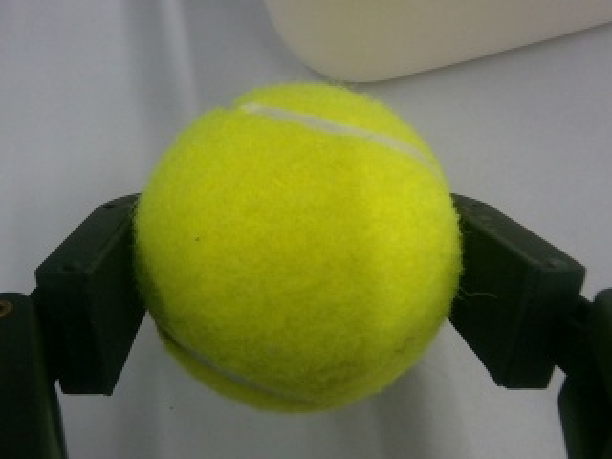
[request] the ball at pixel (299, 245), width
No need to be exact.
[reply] 6 centimeters
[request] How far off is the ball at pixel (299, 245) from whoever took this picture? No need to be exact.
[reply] 7 centimeters
